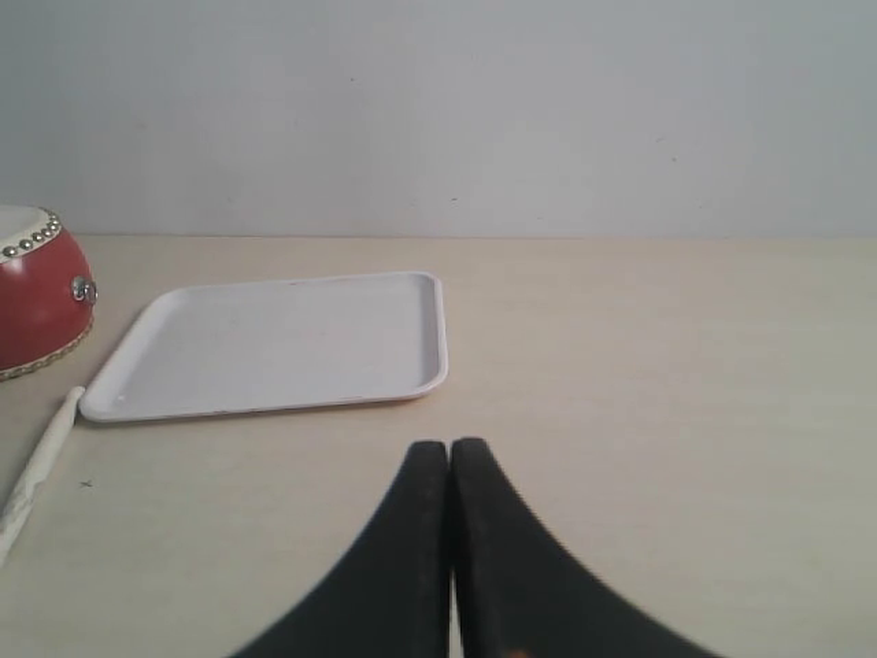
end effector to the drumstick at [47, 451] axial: 11 inches
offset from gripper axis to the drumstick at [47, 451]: Left: 10 inches / down: 7 inches
